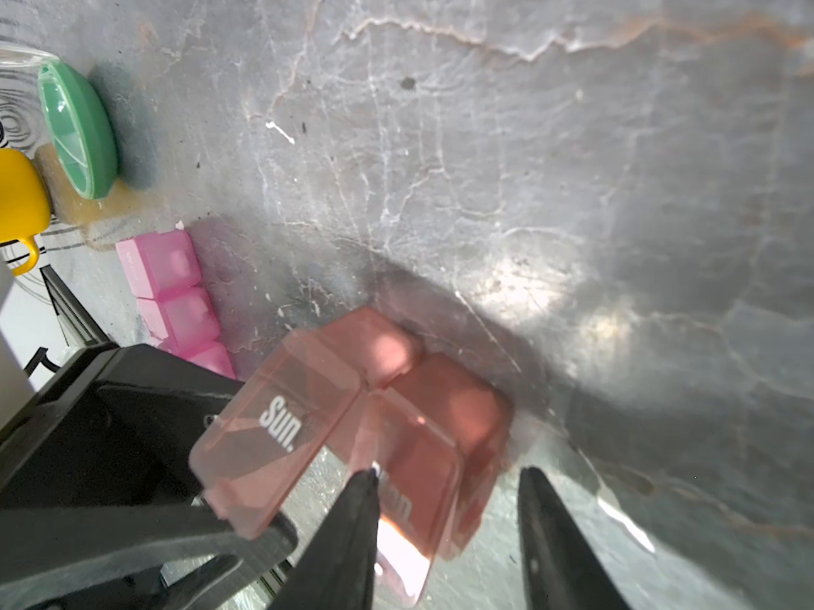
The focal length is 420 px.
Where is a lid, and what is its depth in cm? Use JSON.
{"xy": [250, 458], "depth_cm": 9.5}
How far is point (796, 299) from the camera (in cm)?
6.2
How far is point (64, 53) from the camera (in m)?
0.256
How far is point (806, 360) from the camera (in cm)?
6.3
